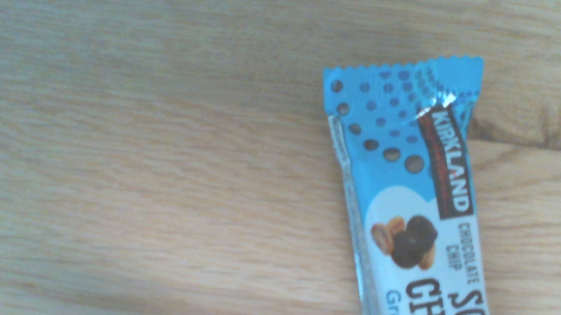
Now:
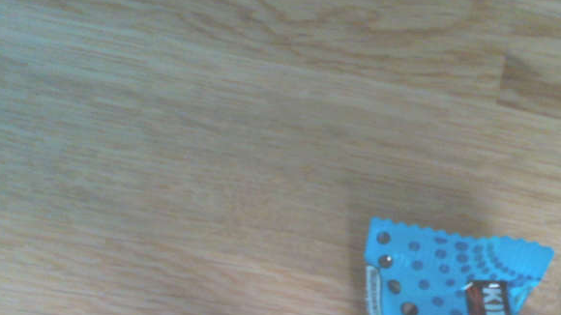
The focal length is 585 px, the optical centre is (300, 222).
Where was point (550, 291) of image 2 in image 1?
[532, 118]
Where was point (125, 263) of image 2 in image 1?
[154, 121]
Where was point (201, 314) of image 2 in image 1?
[224, 162]
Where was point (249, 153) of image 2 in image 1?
[255, 16]
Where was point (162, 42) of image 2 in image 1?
out of view
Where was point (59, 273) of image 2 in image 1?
[97, 134]
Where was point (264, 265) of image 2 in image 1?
[276, 115]
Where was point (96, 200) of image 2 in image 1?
[124, 67]
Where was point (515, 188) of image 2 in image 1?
[493, 31]
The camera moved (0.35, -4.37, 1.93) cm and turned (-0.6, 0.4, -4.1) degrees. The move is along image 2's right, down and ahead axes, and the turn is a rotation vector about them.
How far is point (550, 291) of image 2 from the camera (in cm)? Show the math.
Same point in image 1: (532, 118)
Lens distortion: small
With the camera's turn undone = (532, 118) rotated by (0.6, -0.4, 4.1) degrees = (535, 129)
Parallax in y = 129 - 291 = -162 px
Pixels from centre = 129 - 222 = -93 px
Depth = (focal length · move down - pixels from centre · move ahead) / parallax = (585 · (-4.37) - (-93) · 1.93) / (-162) = (-2556.45 - (-179.49)) / (-162) = -2376.96 / (-162) = 14.7 cm
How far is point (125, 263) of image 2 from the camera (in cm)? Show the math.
Same point in image 1: (154, 121)
Lens distortion: small
With the camera's turn undone = (154, 121) rotated by (0.6, -0.4, 4.1) degrees = (157, 104)
Parallax in y = 104 - 263 = -159 px
Pixels from centre = 104 - 222 = -118 px
Depth = (focal length · move down - pixels from centre · move ahead) / parallax = (585 · (-4.37) - (-118) · 1.93) / (-159) = (-2556.45 - (-227.74)) / (-159) = -2328.71 / (-159) = 14.6 cm
